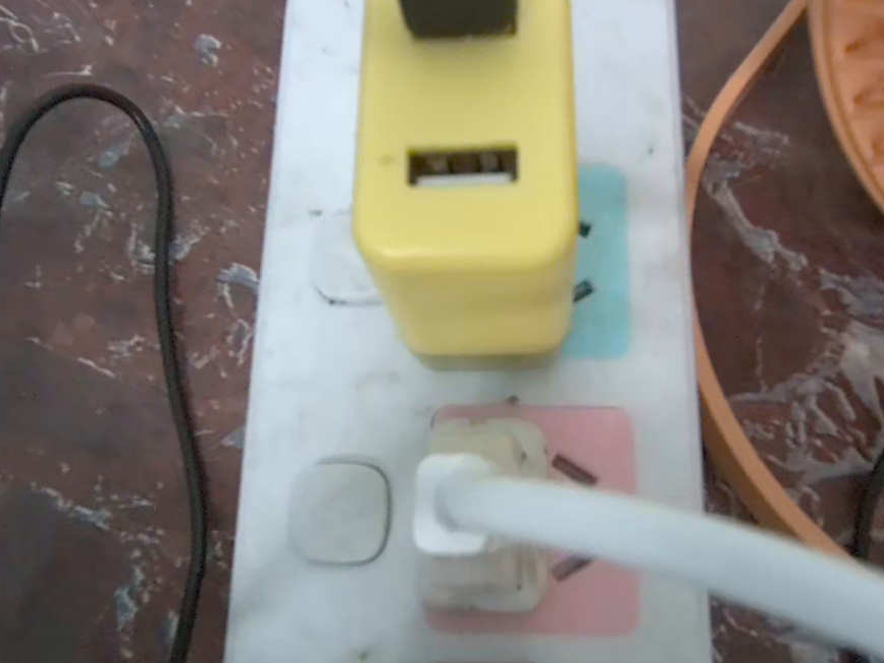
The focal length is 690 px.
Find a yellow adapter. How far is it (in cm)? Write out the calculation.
Position in the image: (466, 152)
Edges: (357, 158), (576, 153)
Size in pixels = √((576 − 357)² + (158 − 153)²) = 219 px
True size ≈ 2.5 cm
Distance = focal length × true size ÷ size in pixels = 690 × 2.5 ÷ 219 = 7.9 cm
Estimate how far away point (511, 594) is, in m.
0.103
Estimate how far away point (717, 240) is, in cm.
15.5
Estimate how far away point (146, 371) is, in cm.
15.3
